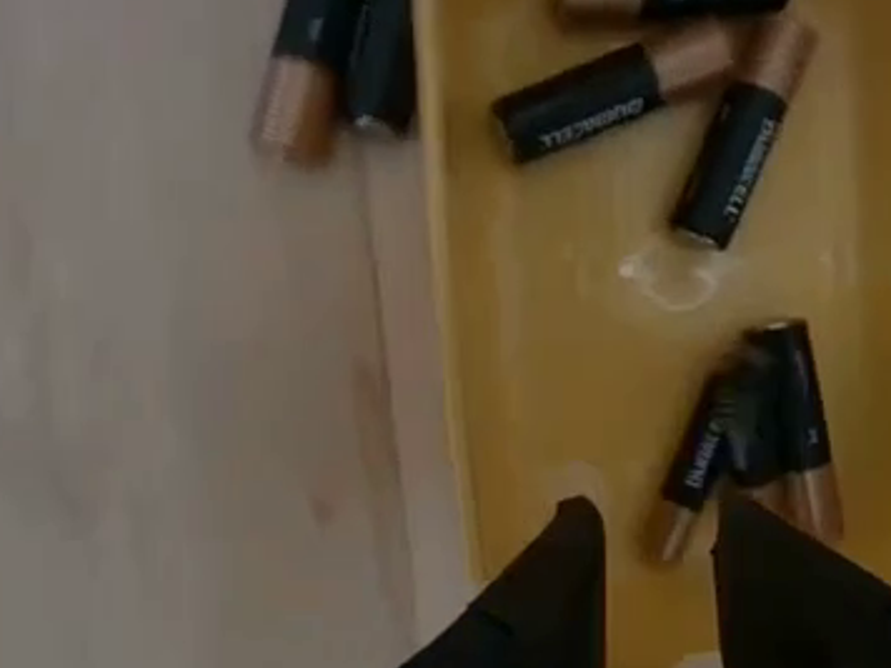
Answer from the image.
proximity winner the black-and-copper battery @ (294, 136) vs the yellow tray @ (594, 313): the black-and-copper battery
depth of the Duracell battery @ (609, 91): 16cm
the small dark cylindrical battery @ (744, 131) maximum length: 5cm
